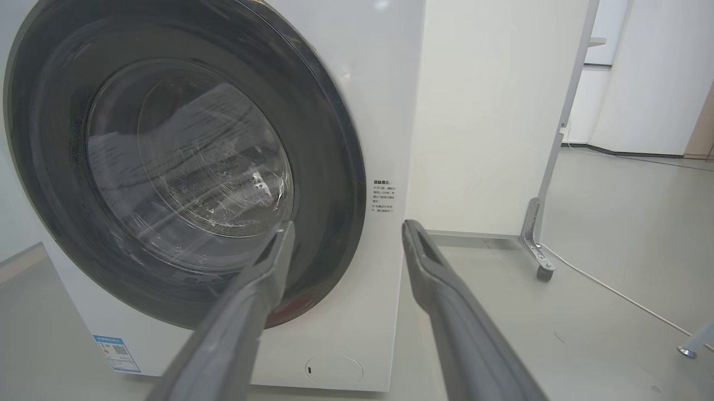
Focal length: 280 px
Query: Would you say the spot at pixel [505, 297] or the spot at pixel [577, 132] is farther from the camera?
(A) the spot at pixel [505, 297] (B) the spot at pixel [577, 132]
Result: B
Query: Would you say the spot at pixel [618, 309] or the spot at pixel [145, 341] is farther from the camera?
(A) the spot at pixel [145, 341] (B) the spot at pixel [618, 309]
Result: B
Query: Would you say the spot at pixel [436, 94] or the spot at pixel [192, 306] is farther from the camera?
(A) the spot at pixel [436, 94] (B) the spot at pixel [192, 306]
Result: A
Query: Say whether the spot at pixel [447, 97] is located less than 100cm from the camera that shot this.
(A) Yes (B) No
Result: A
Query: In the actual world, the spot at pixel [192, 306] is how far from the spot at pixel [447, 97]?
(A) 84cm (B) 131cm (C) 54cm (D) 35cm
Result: A
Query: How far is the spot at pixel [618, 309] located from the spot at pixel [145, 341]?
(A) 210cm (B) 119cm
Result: B
